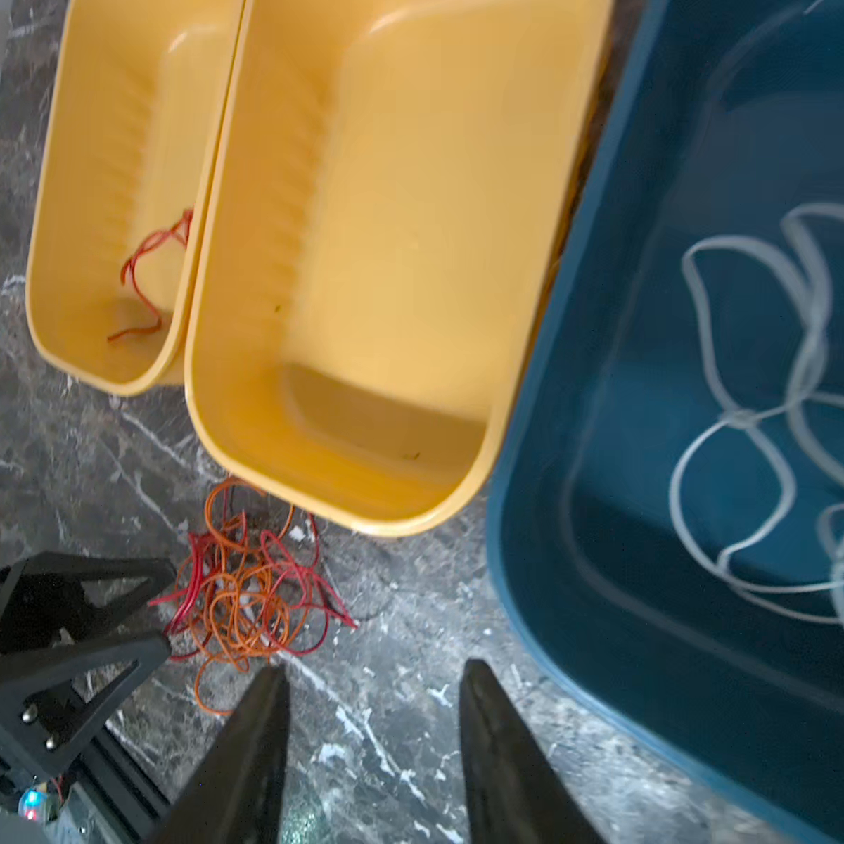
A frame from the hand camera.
- Left or right of the gripper: the dark blue plastic tray seen at column 523, row 512? Tell me briefly.
- Right, as far as I can tell.
- What advance is still needed to bring the fingertips level with the dark blue plastic tray seen at column 523, row 512? Answer in a sentence.
- That'd be 0.077 m.
